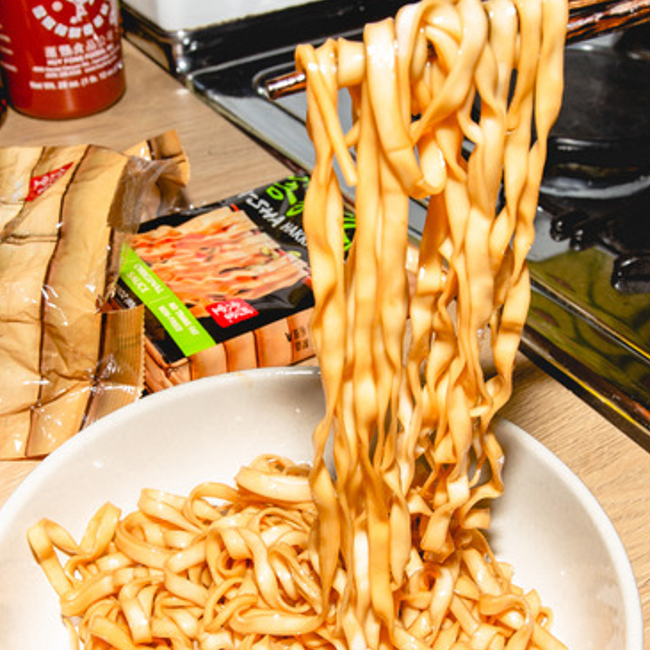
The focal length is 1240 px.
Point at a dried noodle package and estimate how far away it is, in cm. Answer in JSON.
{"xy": [223, 285], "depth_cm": 49.2}
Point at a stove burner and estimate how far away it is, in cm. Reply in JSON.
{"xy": [615, 125], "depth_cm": 59.3}
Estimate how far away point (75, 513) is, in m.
0.42
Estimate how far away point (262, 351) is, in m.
0.47
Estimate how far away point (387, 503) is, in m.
0.39
